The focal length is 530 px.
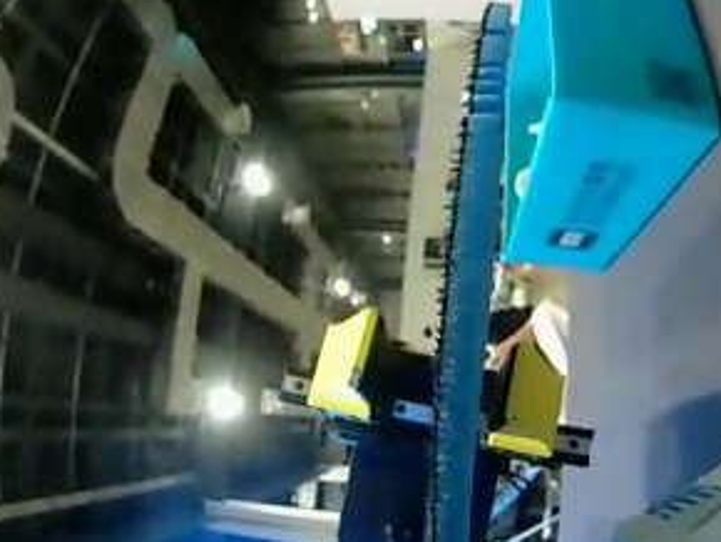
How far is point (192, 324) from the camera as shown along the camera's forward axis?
6890 mm

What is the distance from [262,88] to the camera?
8.134m

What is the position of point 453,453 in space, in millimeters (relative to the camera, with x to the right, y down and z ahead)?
(15, 30, 83)

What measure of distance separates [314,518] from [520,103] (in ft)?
20.606

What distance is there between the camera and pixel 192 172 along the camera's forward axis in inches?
272.22

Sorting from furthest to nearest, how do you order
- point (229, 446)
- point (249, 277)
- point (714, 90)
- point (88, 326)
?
point (249, 277)
point (229, 446)
point (88, 326)
point (714, 90)

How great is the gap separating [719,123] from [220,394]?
24.925ft

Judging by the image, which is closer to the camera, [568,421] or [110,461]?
[568,421]

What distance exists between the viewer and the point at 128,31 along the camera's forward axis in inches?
215.29

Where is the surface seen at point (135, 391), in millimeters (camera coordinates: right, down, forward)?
(-2827, 1347, 5942)

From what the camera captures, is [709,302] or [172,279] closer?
[709,302]

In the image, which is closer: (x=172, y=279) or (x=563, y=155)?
(x=563, y=155)

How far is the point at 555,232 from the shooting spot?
566 millimetres

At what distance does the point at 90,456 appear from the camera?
521.2cm

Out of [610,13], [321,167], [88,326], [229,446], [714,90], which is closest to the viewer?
[714,90]

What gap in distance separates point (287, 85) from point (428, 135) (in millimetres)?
2557

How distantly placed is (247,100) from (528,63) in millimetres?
7755

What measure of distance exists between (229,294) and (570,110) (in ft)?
24.829

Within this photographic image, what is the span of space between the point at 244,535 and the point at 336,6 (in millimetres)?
6695

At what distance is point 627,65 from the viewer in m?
0.355

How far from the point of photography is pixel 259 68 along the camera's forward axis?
797.0cm

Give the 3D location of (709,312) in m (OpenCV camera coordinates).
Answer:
(0.271, 0.022, 0.344)

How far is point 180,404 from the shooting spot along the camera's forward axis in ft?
21.685
